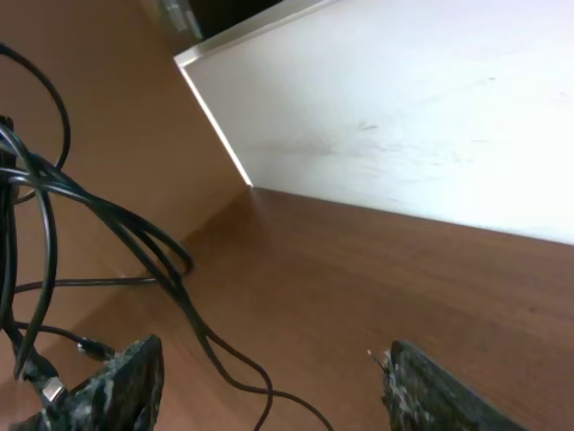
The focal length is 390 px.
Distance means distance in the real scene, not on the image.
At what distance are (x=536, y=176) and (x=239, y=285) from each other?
50.5 cm

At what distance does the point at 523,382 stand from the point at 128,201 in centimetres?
83.2

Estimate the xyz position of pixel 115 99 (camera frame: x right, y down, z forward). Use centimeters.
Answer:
(-38.7, -26.1, 86.5)

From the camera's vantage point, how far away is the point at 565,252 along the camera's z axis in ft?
1.60

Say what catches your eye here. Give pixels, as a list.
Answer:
- cables [8, 204]

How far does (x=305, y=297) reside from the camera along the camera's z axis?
2.055ft

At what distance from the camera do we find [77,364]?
0.75m

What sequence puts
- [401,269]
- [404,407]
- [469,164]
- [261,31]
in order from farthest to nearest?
1. [261,31]
2. [401,269]
3. [469,164]
4. [404,407]

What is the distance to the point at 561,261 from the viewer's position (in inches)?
18.85

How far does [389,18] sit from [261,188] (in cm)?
63.4

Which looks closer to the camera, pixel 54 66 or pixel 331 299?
pixel 331 299

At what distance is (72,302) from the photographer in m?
0.88

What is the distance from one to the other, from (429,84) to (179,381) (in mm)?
555

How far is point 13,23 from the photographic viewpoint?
0.74 meters

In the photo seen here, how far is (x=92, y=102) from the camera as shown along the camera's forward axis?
83.9 cm

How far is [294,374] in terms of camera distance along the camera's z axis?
513mm

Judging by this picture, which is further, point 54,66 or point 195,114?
point 195,114

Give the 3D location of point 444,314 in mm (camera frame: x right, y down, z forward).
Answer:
(197, 124, 490)
